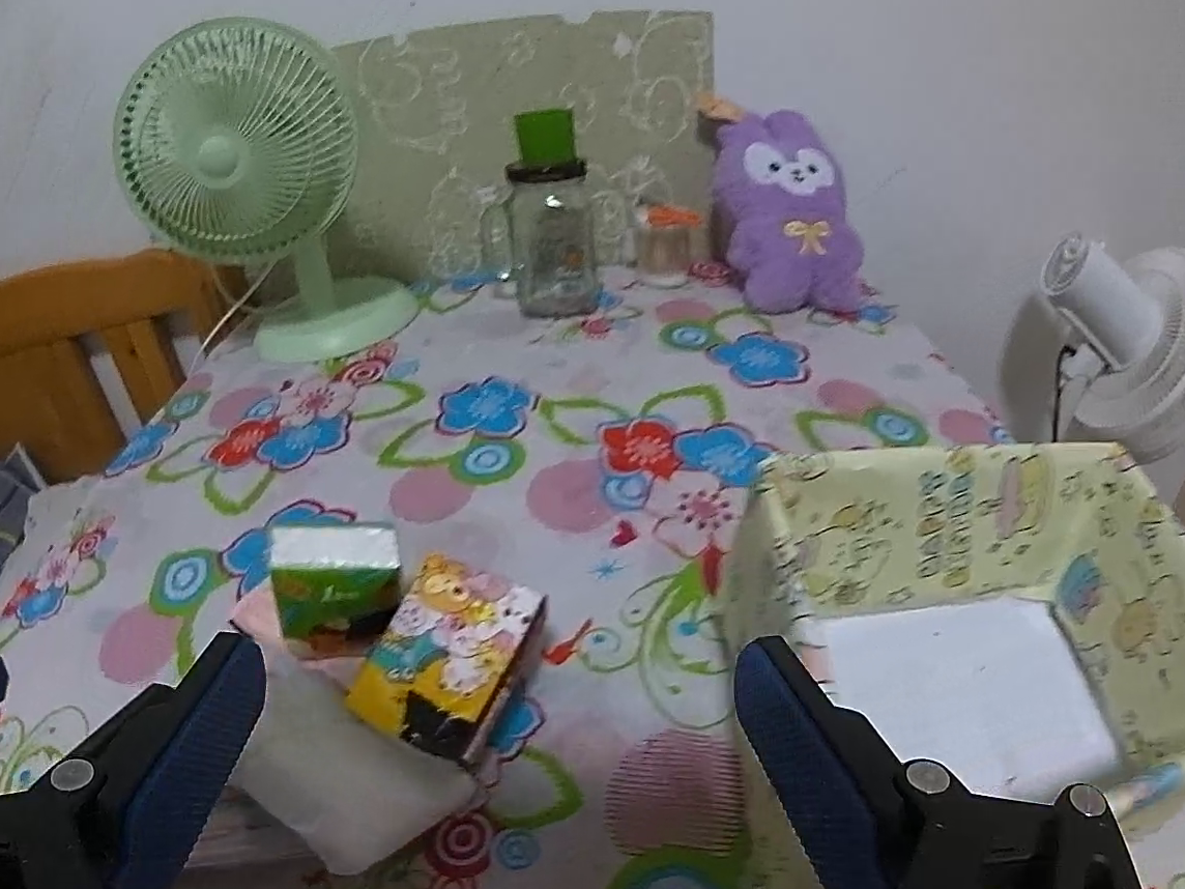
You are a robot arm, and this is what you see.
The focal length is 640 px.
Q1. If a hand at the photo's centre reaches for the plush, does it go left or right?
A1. Right.

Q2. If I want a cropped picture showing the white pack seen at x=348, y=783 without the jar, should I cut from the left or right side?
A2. Right.

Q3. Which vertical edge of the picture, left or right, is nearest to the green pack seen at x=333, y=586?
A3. Left.

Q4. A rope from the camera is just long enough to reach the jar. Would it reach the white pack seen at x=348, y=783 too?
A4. Yes.

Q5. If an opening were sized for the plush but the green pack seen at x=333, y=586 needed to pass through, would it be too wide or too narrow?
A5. Too wide.

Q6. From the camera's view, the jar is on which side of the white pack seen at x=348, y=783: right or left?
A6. Right.

